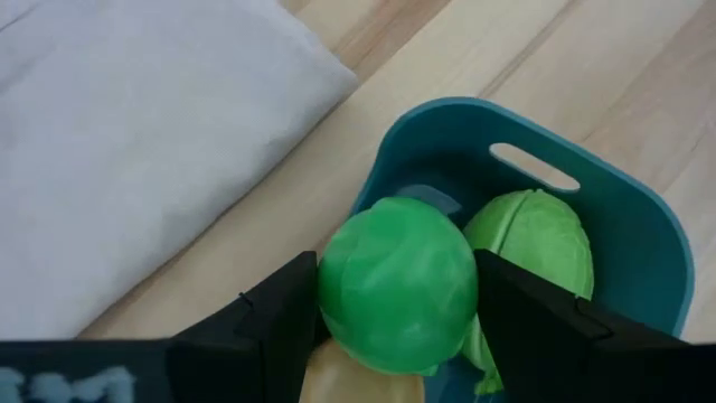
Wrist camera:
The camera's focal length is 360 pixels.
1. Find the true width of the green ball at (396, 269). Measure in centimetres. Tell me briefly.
The green ball at (396, 269) has a width of 3.8 centimetres.
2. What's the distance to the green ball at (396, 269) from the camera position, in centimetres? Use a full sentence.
Along the camera's viewing axis, the green ball at (396, 269) is 8.0 centimetres out.
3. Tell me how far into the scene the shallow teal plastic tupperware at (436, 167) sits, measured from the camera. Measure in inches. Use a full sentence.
In this image, the depth of the shallow teal plastic tupperware at (436, 167) is roughly 5.8 inches.
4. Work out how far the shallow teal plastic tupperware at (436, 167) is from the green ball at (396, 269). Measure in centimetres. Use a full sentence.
From the shallow teal plastic tupperware at (436, 167) to the green ball at (396, 269) it is 7.7 centimetres.
